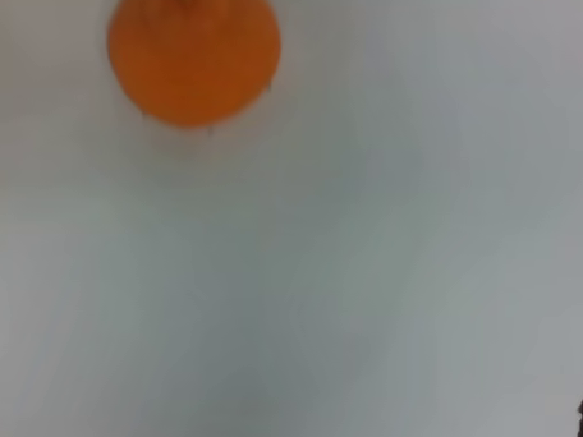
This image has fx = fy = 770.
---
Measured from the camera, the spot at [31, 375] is 37.0 centimetres away.
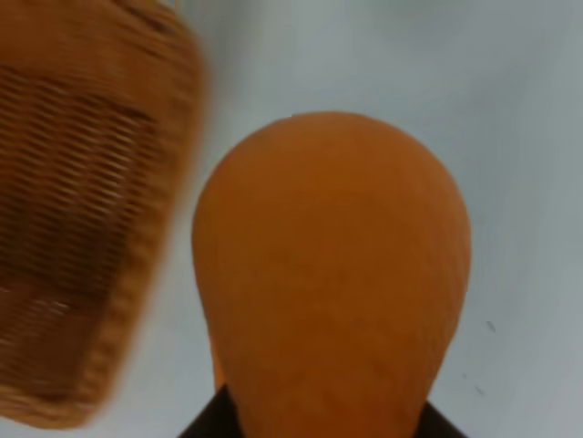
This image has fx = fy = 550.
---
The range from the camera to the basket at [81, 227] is 33.8 centimetres.
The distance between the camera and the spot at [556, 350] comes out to 32.0 centimetres.
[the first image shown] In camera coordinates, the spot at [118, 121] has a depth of 40.7 centimetres.
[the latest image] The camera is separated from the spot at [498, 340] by 32.2 centimetres.
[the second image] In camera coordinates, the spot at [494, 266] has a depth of 32.2 centimetres.
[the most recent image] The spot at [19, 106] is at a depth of 33.8 centimetres.
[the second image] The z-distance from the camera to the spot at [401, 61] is 32.0 centimetres.
